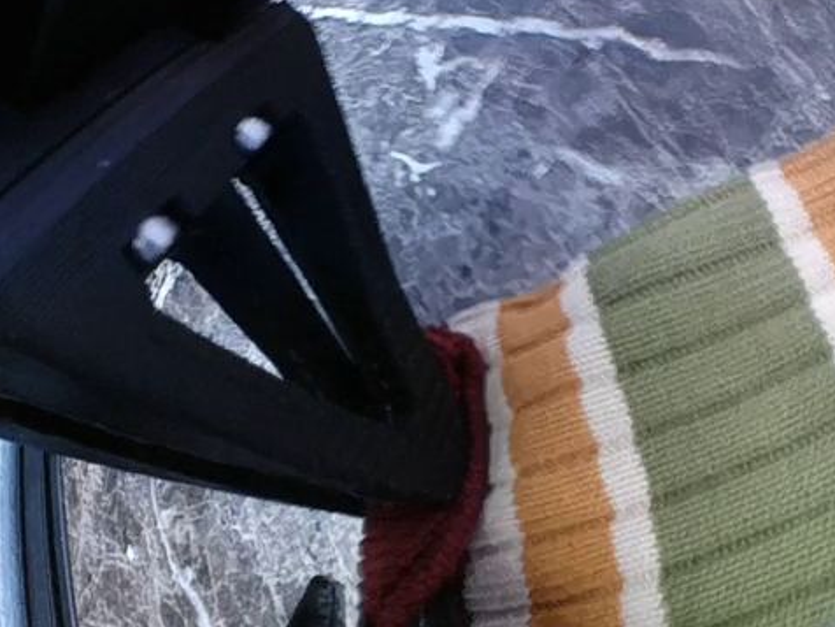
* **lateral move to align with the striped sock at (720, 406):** Right 4.8 cm
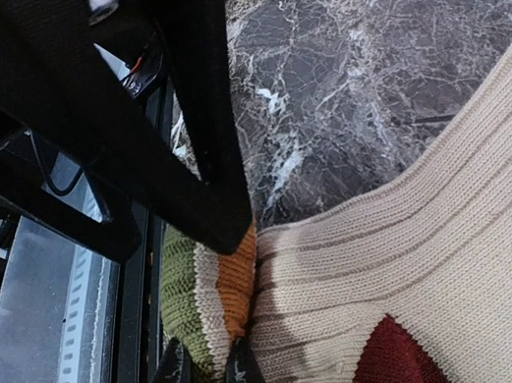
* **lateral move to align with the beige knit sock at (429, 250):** Right 5.9 cm
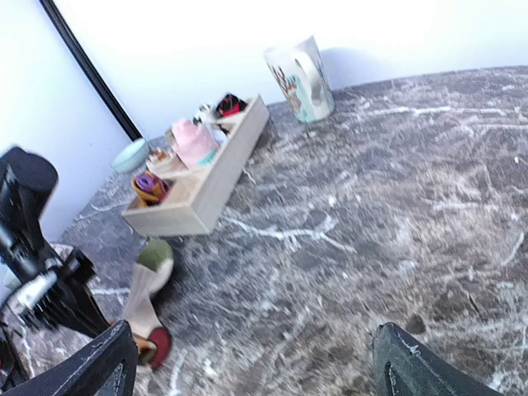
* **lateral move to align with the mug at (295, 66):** Right 5.9 cm
